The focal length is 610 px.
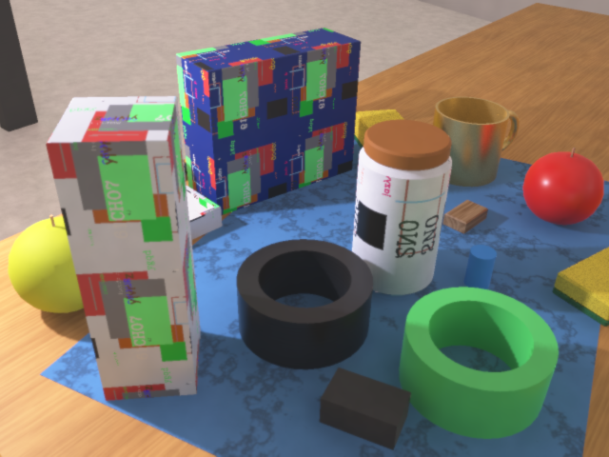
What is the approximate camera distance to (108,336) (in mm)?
413

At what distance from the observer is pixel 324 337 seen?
0.459 m

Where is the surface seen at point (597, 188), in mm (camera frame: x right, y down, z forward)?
(301, -42, 617)

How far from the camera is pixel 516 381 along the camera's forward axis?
15.89 inches

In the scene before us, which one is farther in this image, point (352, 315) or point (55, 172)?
point (352, 315)

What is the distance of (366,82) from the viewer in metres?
1.031

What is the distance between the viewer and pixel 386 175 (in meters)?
0.485

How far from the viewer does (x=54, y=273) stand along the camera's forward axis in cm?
48.2

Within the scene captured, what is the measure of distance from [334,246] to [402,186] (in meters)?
0.087

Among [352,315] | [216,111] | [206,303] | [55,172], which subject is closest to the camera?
[55,172]

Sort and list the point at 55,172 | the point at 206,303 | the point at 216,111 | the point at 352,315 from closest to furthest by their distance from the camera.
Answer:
the point at 55,172 → the point at 352,315 → the point at 206,303 → the point at 216,111

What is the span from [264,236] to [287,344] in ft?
0.617

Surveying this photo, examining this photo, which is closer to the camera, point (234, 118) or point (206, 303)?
point (206, 303)

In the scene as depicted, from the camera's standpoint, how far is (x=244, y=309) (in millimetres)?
476

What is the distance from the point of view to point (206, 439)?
420mm

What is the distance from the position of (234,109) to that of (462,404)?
0.359 m

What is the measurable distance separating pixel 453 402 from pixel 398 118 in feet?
1.553

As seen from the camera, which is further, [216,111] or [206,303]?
[216,111]

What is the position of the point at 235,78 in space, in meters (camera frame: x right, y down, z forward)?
(-0.067, -0.146, 0.595)

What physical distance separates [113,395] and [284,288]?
17.1 cm

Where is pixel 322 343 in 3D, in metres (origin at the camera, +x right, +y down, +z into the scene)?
(0.013, 0.087, 0.462)

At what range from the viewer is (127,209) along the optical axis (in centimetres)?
36.2

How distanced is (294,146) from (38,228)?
28.8cm
